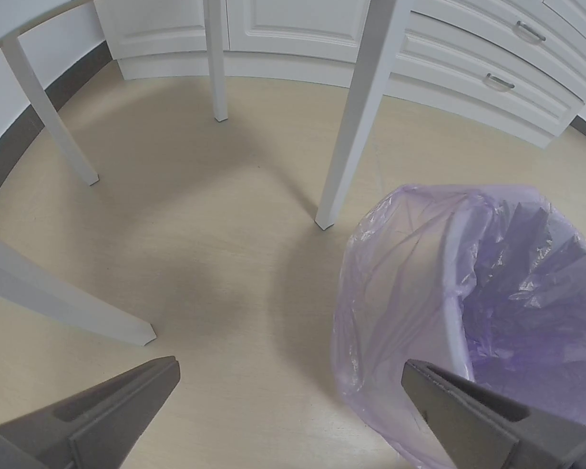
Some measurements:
Query: Estimate depth: the surface at (279, 136). Use millimetres.
Result: 537
Query: Estimate depth: the surface at (145, 49). Use millimetres.
Result: 564
Query: Estimate depth: the surface at (77, 241). Use millimetres.
Result: 369
Query: Estimate depth: the surface at (246, 367). Use millimetres.
Result: 301
Query: Estimate depth: the surface at (72, 305). Use millimetres.
Result: 160
Query: Estimate depth: the surface at (338, 123). Use millimetres.
Result: 581
Query: Looking at this photo, what's the depth of the surface at (339, 39) in millimetres?
Result: 550
